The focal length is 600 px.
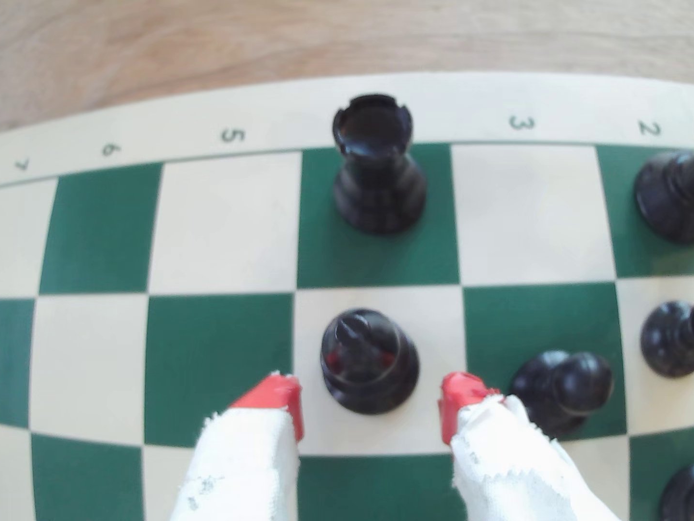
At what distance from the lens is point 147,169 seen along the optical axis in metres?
0.152

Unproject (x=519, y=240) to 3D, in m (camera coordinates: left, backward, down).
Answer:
(-0.040, -0.134, -0.005)

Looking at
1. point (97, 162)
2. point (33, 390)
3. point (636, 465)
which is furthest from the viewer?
point (97, 162)

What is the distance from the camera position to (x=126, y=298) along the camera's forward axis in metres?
0.140

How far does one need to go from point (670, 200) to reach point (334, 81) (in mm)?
93

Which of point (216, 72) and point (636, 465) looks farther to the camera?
point (216, 72)

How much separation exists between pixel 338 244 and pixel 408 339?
0.028 metres

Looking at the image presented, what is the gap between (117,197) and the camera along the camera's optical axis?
5.91 inches

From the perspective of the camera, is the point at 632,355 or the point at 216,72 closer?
the point at 632,355

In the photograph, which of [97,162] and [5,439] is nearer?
[5,439]

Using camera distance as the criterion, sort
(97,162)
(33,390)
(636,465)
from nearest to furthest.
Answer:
(636,465) < (33,390) < (97,162)

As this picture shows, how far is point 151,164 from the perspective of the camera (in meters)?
0.152

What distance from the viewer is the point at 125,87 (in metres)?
0.164

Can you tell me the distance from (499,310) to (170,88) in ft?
0.365

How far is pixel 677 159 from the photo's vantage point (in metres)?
0.121

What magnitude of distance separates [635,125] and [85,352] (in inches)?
6.18

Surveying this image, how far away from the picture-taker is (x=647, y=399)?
118 mm

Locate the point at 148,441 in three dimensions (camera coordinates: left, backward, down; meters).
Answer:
(0.047, -0.127, 0.042)

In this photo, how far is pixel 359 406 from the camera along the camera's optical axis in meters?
0.121

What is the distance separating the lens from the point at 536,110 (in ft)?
0.479

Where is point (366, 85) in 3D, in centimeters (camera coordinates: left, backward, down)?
(-0.5, -15.3, -4.7)

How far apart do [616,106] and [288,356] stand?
0.108m
